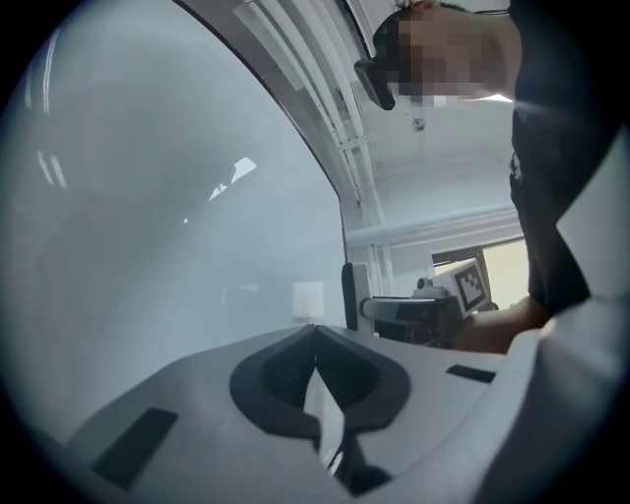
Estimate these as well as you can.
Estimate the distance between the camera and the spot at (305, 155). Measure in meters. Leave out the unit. 0.35
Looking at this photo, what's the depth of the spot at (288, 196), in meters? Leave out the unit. 0.25
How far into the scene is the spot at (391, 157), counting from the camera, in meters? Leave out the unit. 2.09
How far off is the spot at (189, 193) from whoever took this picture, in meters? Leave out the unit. 0.10
